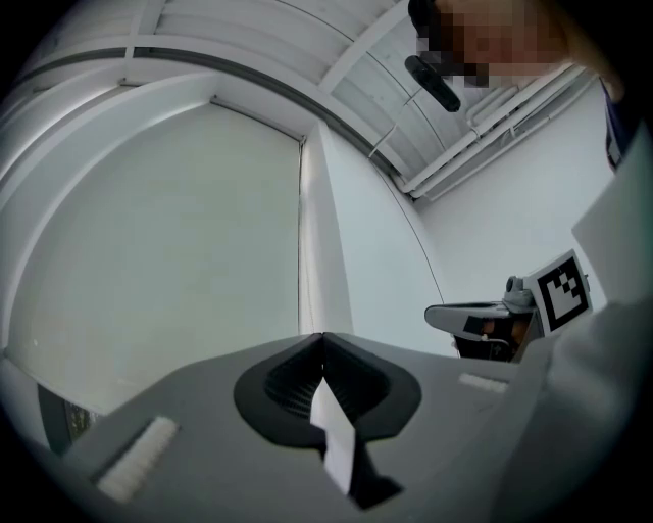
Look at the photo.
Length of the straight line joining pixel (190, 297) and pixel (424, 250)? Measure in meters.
1.189 m
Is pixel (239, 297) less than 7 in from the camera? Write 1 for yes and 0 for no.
0
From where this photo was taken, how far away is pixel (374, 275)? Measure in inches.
15.9 in
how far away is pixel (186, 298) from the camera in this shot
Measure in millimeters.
274 mm
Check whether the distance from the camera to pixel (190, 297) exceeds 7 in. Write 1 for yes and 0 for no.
1
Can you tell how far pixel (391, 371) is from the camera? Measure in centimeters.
5.7 cm
